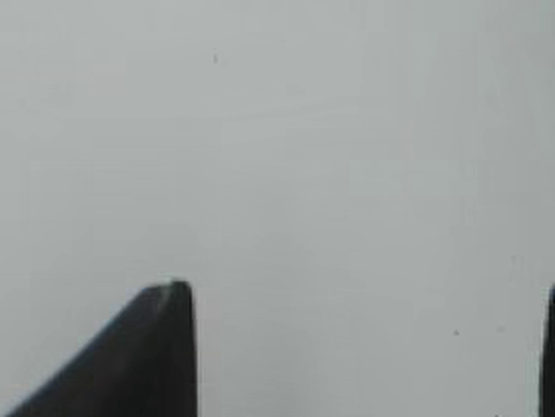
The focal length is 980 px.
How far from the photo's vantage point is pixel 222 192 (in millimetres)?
443

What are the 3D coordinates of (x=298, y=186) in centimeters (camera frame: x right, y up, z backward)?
(0.9, 1.0, -44.4)

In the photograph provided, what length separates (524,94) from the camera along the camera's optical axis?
0.475 meters

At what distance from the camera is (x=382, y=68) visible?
0.486m

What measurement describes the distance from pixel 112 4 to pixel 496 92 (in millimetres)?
205

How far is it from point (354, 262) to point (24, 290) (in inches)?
5.32

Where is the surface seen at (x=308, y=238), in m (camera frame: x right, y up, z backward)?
(0.014, -0.013, -0.428)

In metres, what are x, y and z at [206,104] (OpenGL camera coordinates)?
(-0.034, 0.050, -0.475)

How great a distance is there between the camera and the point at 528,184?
44.2 centimetres

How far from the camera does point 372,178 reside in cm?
44.6

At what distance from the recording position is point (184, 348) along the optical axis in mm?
114

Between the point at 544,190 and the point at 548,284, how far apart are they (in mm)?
50

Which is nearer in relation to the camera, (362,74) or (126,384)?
(126,384)

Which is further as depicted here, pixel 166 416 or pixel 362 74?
pixel 362 74

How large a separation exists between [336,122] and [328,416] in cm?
14.7

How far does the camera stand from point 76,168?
453 mm

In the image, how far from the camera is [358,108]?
1.547 feet

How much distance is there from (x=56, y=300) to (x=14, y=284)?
0.77 inches

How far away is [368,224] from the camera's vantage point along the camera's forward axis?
1.415ft

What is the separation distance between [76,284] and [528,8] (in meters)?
0.274
